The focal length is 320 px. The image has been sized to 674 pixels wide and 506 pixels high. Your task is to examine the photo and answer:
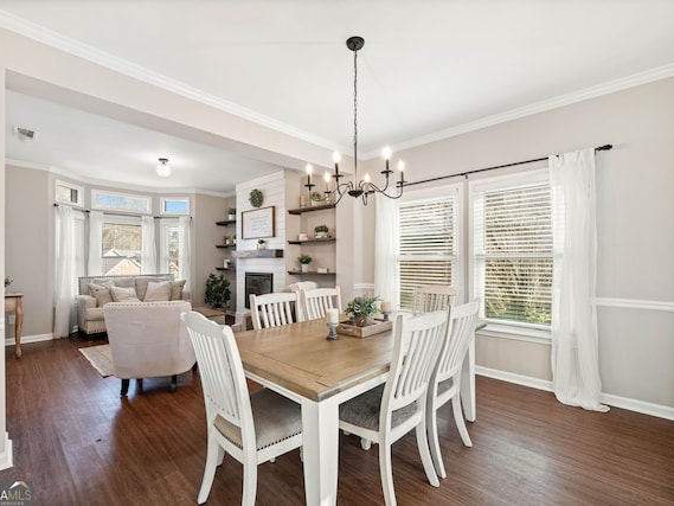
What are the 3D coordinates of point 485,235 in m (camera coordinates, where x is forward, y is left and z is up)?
(3.53, -1.63, 0.20)

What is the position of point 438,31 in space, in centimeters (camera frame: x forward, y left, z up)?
(212, -67, 147)

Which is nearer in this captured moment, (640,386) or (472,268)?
(640,386)

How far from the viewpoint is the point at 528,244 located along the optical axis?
324cm

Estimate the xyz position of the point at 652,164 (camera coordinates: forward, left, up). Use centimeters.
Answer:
(263, -258, 73)

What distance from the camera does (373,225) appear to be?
449 centimetres

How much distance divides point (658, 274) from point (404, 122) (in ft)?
8.65

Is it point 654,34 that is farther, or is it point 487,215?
point 487,215

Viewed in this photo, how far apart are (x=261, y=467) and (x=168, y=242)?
624 cm

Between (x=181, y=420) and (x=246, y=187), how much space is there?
455 centimetres

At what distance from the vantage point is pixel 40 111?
333 centimetres

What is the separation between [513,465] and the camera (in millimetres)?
2009

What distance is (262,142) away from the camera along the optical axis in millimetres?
3349

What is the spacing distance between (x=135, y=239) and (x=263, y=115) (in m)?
5.02

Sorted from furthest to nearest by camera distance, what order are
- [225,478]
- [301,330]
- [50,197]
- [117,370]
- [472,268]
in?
[50,197] → [472,268] → [117,370] → [301,330] → [225,478]

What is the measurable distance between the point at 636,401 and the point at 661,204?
1.63 m

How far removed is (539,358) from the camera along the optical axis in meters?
3.17

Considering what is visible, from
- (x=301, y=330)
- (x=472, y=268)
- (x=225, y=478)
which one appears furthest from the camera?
(x=472, y=268)

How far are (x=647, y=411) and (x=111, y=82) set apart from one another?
494 cm

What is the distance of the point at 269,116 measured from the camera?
334cm

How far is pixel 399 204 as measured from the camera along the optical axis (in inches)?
166

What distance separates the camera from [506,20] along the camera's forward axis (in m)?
2.03

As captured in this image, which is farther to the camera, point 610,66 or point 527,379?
point 527,379
